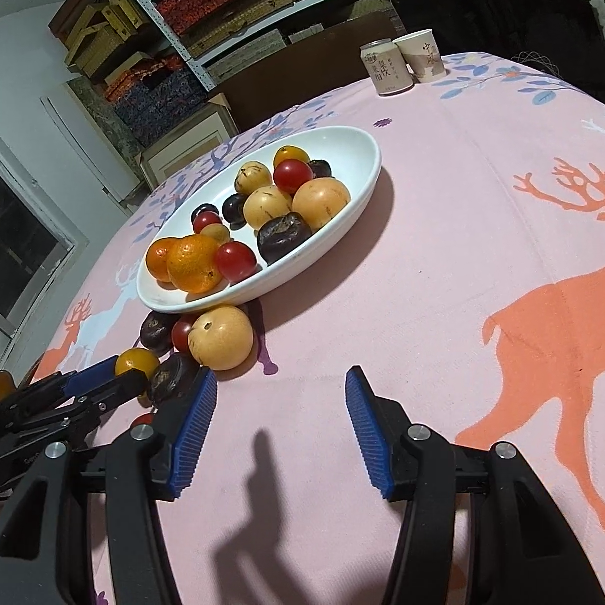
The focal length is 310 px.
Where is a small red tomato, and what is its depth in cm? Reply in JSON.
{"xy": [234, 258], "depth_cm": 21.1}
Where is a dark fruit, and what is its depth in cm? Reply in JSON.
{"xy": [284, 233], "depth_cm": 20.2}
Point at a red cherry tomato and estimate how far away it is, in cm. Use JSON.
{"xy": [292, 174], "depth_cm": 22.9}
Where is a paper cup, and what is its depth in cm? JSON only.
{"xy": [420, 50], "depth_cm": 32.2}
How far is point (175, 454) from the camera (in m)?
0.071
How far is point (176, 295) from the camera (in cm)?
26.1
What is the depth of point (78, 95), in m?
1.171
